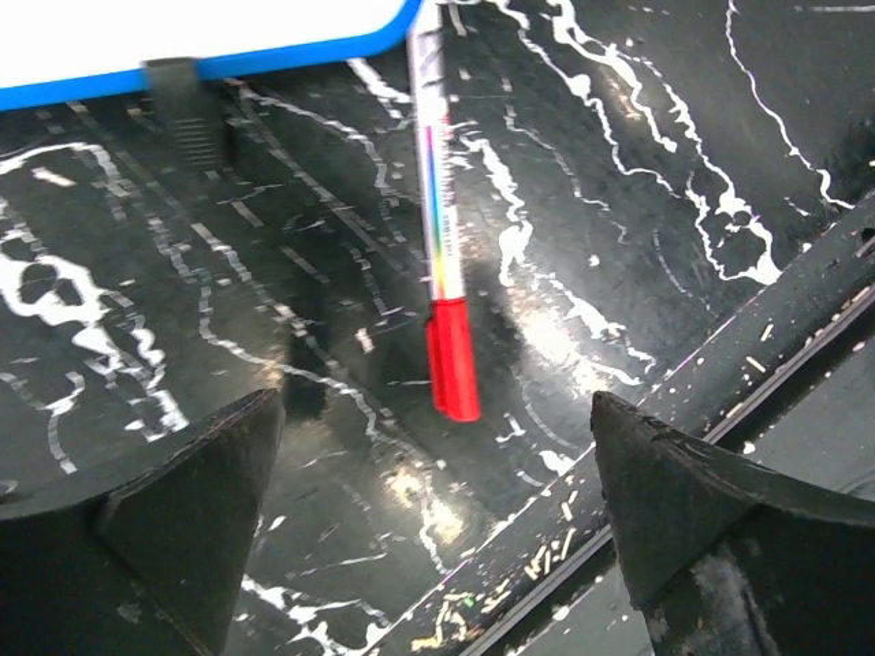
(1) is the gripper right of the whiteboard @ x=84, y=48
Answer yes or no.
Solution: Yes.
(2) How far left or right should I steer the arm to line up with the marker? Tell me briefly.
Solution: About 0.4 cm to the right.
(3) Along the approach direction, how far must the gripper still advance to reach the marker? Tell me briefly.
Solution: Something like 3.7 cm.
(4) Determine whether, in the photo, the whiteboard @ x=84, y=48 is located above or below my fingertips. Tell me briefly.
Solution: In the photo, the whiteboard @ x=84, y=48 is above the fingertips.
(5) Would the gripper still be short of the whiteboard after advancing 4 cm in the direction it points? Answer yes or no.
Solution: Yes.
